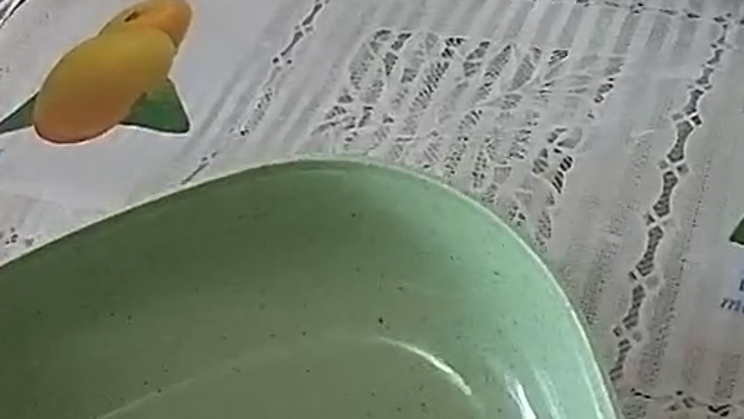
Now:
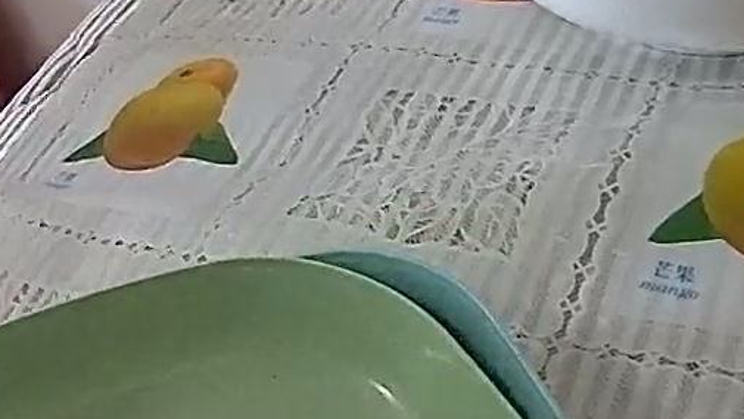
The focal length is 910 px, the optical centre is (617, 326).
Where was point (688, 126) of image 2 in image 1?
out of view
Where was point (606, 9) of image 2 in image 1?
out of view
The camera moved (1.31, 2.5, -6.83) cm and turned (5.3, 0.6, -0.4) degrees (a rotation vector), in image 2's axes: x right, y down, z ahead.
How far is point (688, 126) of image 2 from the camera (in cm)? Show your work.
Same point in image 1: out of view, so can't triangulate
Estimated depth: about 29.4 cm
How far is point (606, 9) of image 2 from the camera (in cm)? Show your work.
Same point in image 1: out of view, so can't triangulate
Estimated depth: about 29.1 cm
